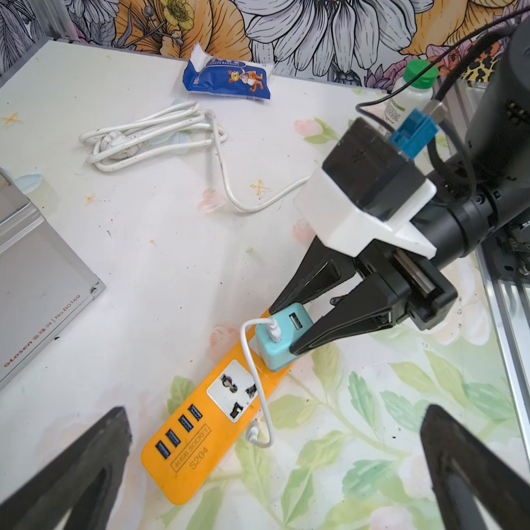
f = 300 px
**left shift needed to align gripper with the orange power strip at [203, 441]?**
yes

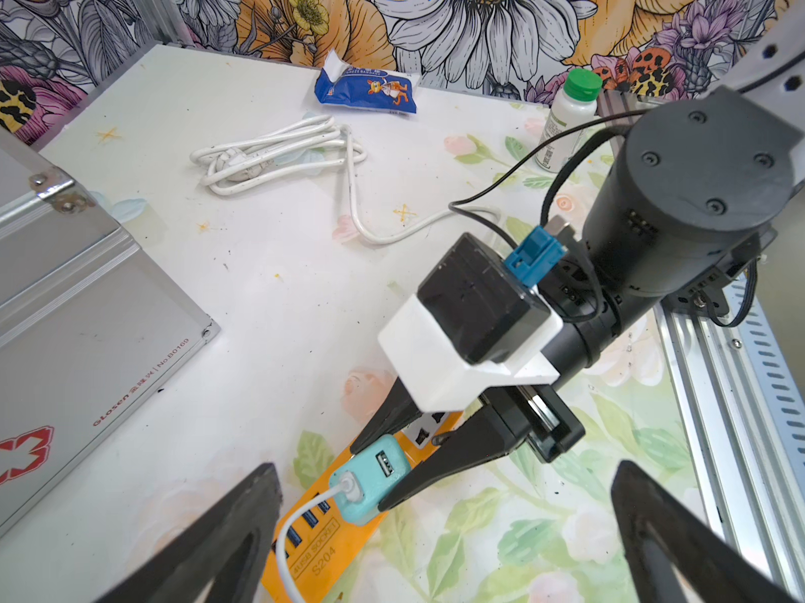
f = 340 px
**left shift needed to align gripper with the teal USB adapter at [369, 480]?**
yes

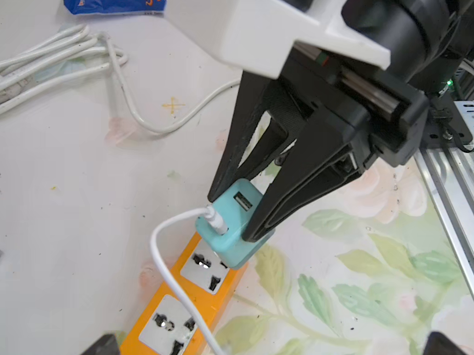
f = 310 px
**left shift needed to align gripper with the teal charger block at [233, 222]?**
yes

